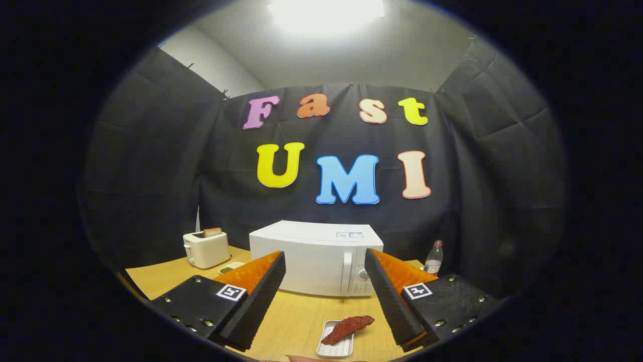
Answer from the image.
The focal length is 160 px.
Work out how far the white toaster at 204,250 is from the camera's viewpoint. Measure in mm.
Approximately 485 mm.
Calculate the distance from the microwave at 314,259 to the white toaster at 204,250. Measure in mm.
Roughly 472 mm.
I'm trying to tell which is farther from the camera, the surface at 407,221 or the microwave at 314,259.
The surface at 407,221 is further.
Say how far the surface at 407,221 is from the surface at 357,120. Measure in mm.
That's roughly 740 mm.
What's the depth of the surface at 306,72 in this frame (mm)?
It's about 1747 mm away.
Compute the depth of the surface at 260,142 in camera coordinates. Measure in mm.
977 mm, roughly.
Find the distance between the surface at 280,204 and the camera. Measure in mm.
I'd estimate 890 mm.
